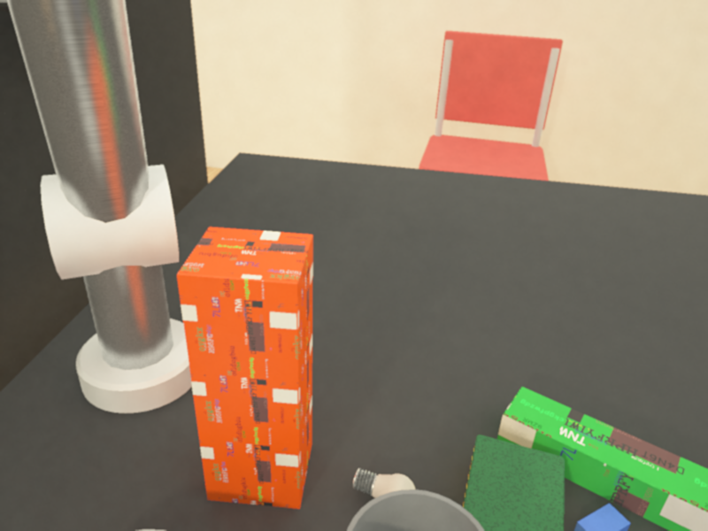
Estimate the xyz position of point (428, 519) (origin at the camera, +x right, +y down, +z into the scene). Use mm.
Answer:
(47, 160, 355)

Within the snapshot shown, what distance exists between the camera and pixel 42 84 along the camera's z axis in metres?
0.36

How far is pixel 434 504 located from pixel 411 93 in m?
2.54

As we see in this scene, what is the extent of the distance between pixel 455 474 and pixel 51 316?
552mm

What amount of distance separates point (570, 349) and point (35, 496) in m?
0.54

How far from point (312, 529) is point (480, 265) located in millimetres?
463

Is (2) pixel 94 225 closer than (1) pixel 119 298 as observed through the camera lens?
Yes

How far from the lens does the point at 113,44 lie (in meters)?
0.36

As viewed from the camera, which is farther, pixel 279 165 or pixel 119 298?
pixel 279 165

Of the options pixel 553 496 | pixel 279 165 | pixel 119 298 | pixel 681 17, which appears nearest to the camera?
pixel 553 496

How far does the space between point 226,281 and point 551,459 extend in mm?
303

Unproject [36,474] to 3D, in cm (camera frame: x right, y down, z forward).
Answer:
(-26.0, 17.2, 46.3)

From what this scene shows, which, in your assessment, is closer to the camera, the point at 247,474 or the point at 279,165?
the point at 247,474

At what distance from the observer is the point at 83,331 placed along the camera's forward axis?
62.8 cm

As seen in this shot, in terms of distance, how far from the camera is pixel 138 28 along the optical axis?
865 mm

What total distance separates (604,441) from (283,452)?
0.875 ft

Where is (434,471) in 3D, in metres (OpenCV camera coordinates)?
(0.068, 0.176, 0.482)

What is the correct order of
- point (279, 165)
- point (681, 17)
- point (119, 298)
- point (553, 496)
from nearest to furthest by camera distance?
1. point (553, 496)
2. point (119, 298)
3. point (279, 165)
4. point (681, 17)

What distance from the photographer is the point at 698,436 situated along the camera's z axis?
0.53 m

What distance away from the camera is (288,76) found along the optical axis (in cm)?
278.1

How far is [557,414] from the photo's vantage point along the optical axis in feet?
1.63

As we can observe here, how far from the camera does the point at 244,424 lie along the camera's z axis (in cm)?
40.2

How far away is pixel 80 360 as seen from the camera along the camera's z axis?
0.53 meters
